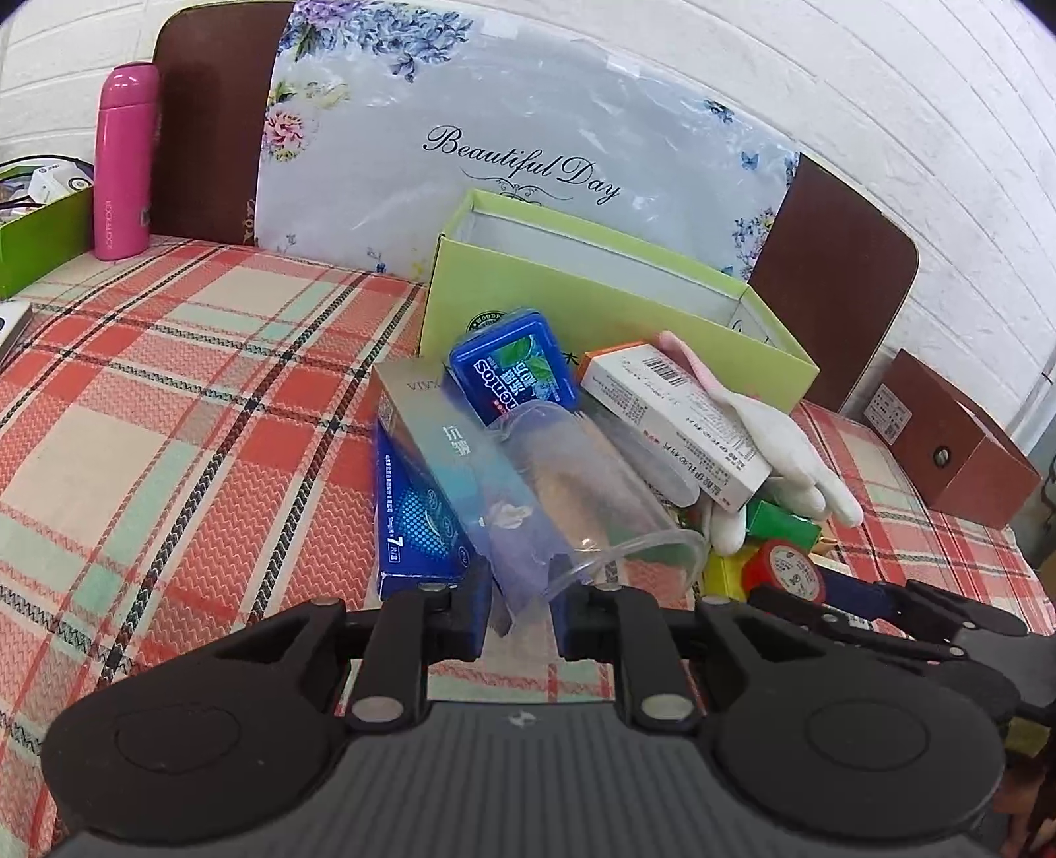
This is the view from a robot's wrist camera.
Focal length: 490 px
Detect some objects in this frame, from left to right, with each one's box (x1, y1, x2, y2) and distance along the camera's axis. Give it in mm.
- dark blue box: [376, 424, 475, 601]; 196 mm
- light green cardboard box: [420, 191, 818, 412]; 276 mm
- blue plastic container: [449, 309, 577, 425]; 241 mm
- white glove: [657, 331, 863, 556]; 226 mm
- red tape roll: [742, 539, 825, 604]; 220 mm
- green box: [746, 497, 821, 553]; 236 mm

